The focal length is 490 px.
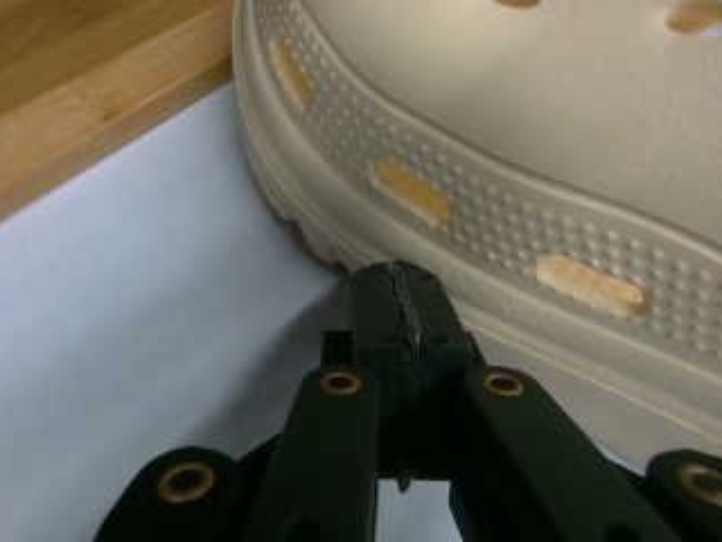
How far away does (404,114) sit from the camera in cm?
8.7

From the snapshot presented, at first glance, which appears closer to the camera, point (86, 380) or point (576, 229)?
point (576, 229)

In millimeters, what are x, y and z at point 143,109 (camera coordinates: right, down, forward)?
(-61, -45, 134)

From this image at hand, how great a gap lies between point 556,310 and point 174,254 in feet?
0.303

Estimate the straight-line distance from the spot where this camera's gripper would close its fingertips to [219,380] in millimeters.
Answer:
44

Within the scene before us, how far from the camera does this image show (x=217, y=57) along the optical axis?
0.144 metres

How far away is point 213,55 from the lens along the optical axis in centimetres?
14.4

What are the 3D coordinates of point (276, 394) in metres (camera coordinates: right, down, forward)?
(-0.020, 0.029, 0.115)

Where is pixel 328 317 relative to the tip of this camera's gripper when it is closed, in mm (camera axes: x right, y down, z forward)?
(-15, 4, 10)

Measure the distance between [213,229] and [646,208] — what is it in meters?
0.100

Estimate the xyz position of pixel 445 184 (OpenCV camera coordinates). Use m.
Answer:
(0.015, -0.015, 0.087)

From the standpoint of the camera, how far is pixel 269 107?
10.6 cm

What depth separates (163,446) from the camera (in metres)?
0.107

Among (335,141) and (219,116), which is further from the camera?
(219,116)

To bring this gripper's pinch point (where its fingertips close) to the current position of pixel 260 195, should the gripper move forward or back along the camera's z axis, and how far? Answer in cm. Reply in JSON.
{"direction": "forward", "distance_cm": 2.2}

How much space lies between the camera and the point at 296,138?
4.06 inches

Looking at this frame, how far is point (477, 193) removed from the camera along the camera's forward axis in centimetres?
9.0

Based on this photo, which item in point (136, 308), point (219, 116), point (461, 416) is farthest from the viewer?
point (219, 116)

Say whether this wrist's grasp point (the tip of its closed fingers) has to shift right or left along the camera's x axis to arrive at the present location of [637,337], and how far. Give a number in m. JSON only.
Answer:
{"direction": "right", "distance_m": 0.039}

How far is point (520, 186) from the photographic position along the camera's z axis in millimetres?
97

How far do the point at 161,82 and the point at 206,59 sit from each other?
0.050ft

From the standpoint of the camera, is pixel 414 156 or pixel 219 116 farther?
pixel 219 116

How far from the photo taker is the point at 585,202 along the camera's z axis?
78 mm

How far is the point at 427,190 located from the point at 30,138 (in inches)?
4.15

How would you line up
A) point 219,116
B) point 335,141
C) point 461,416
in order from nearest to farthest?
point 461,416 → point 335,141 → point 219,116
